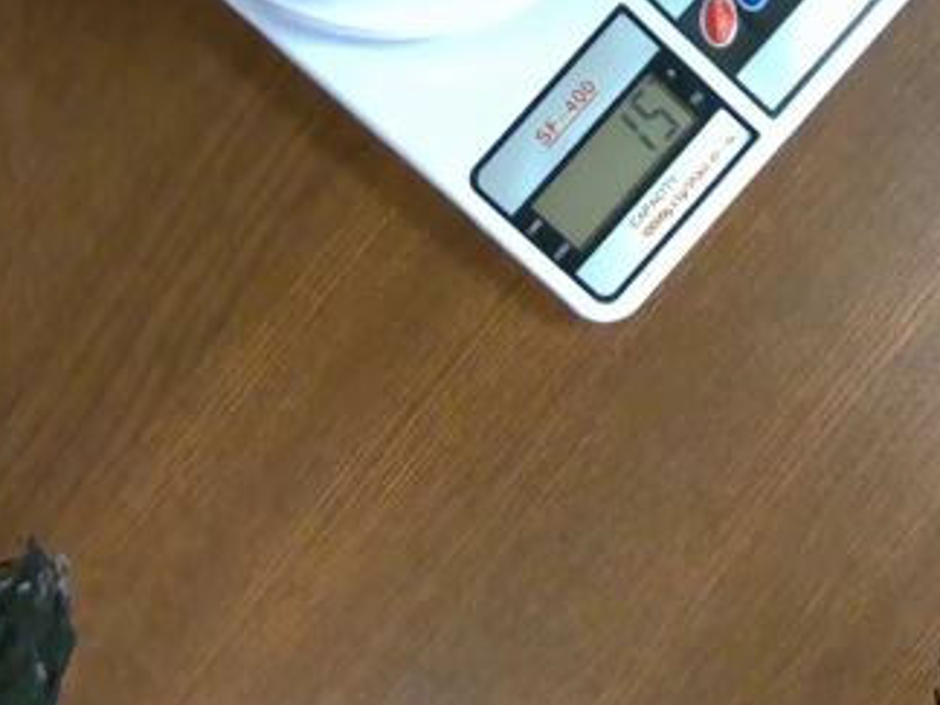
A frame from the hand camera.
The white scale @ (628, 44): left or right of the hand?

From what I can see, right.

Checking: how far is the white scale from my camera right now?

It's about 27.0 centimeters away.

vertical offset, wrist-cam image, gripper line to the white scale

Should be 1.6 centimeters up.

